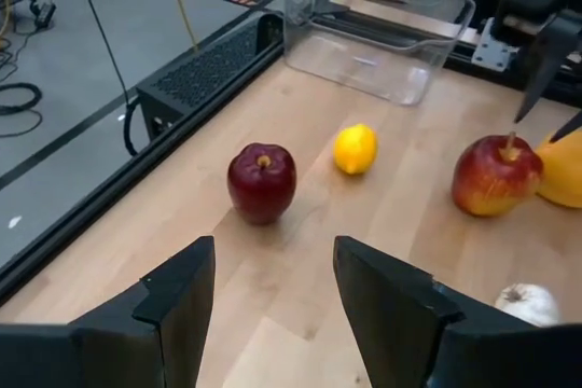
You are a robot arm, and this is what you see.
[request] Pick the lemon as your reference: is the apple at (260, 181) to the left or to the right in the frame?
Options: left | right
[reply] left
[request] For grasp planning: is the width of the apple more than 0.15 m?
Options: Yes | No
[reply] No
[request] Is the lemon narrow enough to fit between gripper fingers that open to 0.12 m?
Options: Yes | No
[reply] Yes
